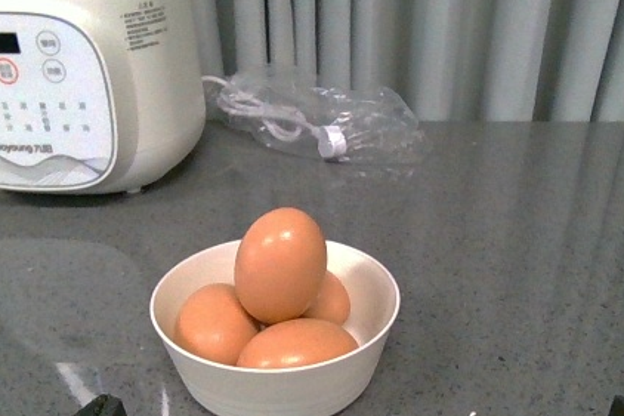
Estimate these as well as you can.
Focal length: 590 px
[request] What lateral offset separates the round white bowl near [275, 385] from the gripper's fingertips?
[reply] left: 0.021 m
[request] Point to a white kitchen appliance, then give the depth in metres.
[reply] [56, 67], 0.407 m
